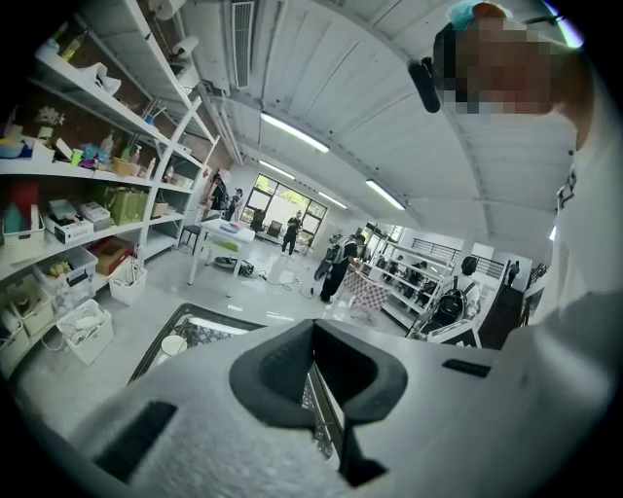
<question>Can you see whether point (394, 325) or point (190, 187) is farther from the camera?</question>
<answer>point (394, 325)</answer>
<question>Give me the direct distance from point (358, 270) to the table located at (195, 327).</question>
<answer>296 cm</answer>
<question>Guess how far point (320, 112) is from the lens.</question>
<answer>180 cm</answer>
